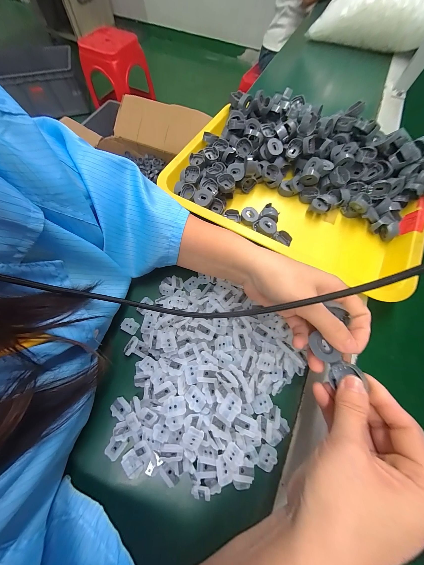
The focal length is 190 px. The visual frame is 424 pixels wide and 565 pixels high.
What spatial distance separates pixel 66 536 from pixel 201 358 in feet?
0.598

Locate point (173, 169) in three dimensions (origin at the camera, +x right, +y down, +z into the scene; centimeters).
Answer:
(-6.4, -18.5, 31.0)

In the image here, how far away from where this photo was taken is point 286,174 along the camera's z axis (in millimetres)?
349

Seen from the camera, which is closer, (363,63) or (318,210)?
(318,210)

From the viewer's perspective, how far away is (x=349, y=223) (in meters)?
0.320

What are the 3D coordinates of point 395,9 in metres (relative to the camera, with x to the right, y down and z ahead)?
(0.445, -0.669, 0.475)

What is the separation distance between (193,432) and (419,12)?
3.202 feet

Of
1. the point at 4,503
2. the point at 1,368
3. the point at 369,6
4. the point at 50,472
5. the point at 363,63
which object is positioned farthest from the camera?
the point at 363,63

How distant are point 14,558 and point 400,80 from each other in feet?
3.056

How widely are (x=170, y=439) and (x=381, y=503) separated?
6.22 inches

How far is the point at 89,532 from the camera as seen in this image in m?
0.165

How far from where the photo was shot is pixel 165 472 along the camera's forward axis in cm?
19.3

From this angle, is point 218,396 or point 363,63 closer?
point 218,396

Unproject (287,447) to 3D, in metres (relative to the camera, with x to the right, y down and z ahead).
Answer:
(0.080, 0.174, 0.214)

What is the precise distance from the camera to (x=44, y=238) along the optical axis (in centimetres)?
15.3

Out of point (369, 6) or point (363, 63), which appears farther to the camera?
point (363, 63)

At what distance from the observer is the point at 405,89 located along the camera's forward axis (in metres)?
0.462

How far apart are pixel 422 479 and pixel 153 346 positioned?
22.0 centimetres

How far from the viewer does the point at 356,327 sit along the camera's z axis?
7.08 inches

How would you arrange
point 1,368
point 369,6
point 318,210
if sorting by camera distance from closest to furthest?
point 1,368 < point 318,210 < point 369,6

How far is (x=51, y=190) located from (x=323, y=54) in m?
0.879

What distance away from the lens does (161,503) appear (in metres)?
0.198

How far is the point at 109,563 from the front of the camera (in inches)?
6.08
